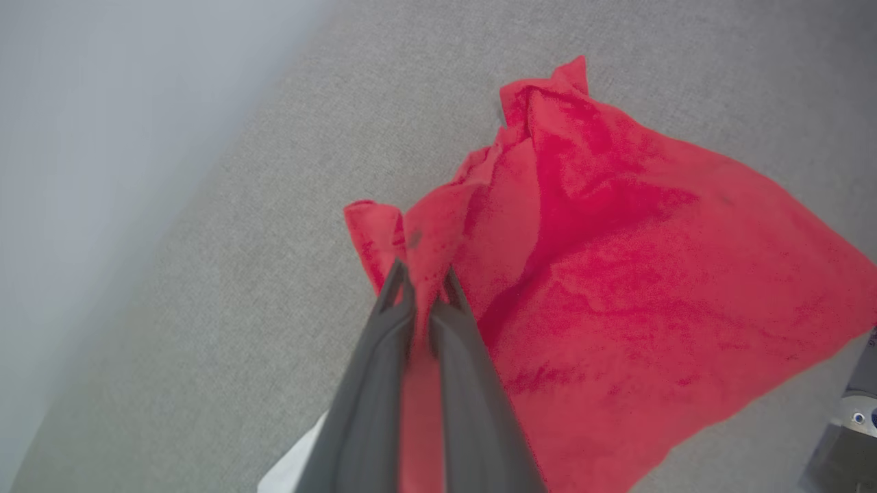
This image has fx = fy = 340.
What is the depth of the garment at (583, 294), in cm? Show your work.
Real size ~ 22.3 cm
Edges: (486, 147), (680, 441)
Apparent size = sqrt((680 - 486)**2 + (441 - 147)**2) = 352 px
Depth = focal length * real size / apparent size = 340 * 22.3 / 352 = 21.5 cm
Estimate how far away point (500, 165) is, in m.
0.229
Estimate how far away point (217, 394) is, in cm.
25.0
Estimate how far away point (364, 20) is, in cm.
31.9
